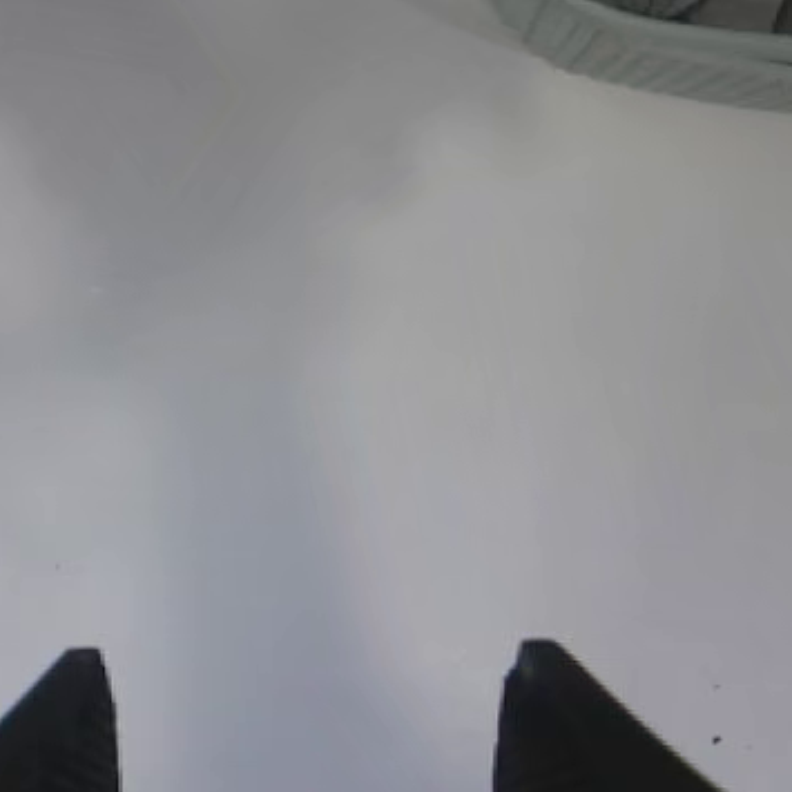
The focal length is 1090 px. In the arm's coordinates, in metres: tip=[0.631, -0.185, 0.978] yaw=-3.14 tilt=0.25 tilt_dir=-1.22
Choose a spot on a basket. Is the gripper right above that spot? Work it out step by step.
Basket: at (788, 74)
Going straight down, the gripper lands at: (344, 412)
Gap right in the image ≈ 0.087 m
Gap up in the image ≈ 0.079 m
Image right, in the arm's axes = (cos(yaw), sin(yaw)) = (cos(-3.14), sin(-3.14)) = (-1.000, -0.002)
Image up, in the arm's axes = (-sin(yaw), cos(yaw)) = (0.002, -1.000)
Move = gap right * image right + gap up * image up = 0.087 * (-1.000, -0.002) + 0.079 * (0.002, -1.000) = (-0.087, -0.079) m
Target = tip + move = (0.631, -0.185) + (-0.087, -0.079) = (0.544, -0.264) m
Length of the move = sqrt((-0.087)^2 + (-0.079)^2) = 0.118 m
Lined up (within 0.02 m)? 0.118 >= 0.02, so no
